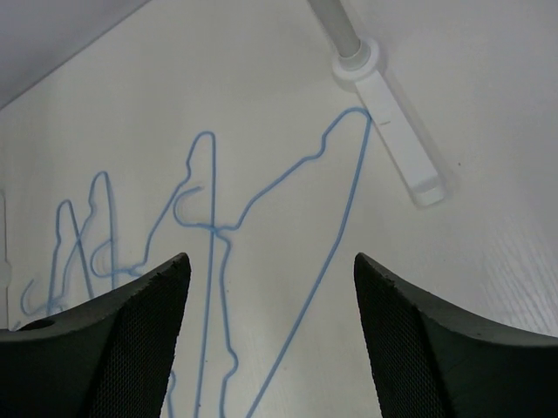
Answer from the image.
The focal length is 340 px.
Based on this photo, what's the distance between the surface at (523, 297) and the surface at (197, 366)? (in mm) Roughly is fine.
~358 mm
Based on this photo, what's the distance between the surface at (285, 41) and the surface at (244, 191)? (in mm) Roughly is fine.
~215 mm
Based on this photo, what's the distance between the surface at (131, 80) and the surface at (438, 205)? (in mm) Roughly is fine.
~538 mm
